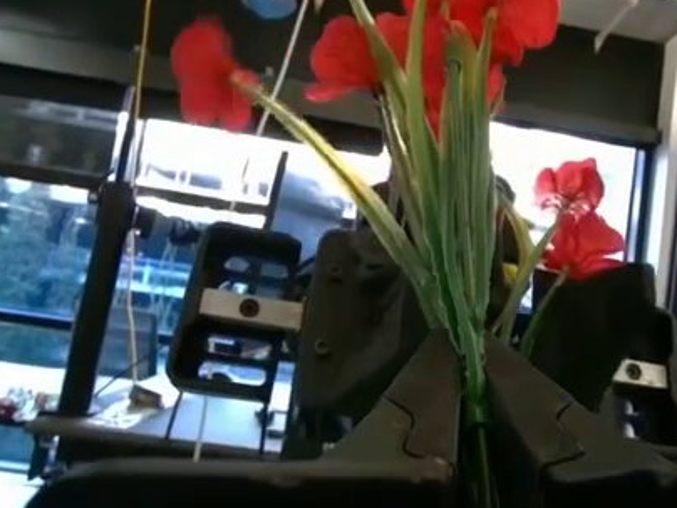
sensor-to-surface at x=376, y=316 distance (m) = 0.16
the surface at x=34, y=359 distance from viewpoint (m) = 3.22
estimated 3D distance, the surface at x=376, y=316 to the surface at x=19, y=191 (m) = 3.54
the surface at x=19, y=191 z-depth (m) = 3.23
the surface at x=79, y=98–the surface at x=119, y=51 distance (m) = 0.34
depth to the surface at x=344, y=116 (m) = 2.70
